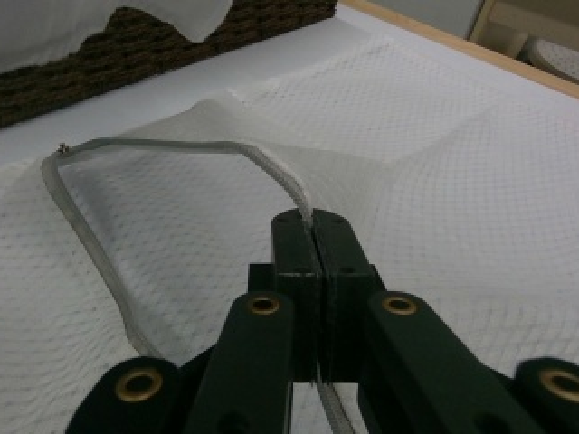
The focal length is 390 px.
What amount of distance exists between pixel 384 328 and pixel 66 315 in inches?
6.02

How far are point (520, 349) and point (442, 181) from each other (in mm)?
108

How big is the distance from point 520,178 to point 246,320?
0.25 meters

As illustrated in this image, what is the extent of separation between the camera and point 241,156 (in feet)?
0.81

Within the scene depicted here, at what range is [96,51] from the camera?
0.26 metres

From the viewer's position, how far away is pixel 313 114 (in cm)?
28.6

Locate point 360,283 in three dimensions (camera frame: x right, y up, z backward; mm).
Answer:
(14, -13, -79)

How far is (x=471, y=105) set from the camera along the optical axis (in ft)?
1.03

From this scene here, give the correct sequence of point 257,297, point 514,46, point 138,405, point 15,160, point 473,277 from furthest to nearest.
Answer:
1. point 514,46
2. point 15,160
3. point 473,277
4. point 257,297
5. point 138,405

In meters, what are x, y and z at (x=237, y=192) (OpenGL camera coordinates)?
(-0.030, 0.014, -0.226)

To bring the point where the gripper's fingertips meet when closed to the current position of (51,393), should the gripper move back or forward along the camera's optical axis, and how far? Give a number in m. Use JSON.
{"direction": "forward", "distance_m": 0.031}

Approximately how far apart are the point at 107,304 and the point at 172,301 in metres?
0.03

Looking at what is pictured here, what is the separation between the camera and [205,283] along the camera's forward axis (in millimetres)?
183

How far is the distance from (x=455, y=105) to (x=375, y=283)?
27.6 centimetres

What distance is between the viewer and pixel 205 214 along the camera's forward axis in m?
0.21

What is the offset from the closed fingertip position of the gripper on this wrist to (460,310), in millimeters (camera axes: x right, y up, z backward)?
(75, -37, -73)

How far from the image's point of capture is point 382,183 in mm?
242

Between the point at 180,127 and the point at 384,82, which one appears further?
the point at 384,82

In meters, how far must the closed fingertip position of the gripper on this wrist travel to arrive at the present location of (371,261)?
0.10

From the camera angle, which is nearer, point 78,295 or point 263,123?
point 78,295

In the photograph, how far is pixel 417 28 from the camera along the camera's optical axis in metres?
0.43

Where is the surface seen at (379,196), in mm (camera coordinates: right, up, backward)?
(52, 12, -233)

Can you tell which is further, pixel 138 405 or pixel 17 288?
pixel 17 288

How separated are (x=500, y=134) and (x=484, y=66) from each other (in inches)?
4.48

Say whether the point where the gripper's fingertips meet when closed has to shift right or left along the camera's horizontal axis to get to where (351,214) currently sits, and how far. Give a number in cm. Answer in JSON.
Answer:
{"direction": "right", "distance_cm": 3.1}

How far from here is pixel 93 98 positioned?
0.28 meters

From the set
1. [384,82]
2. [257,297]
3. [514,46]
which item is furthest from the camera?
[514,46]
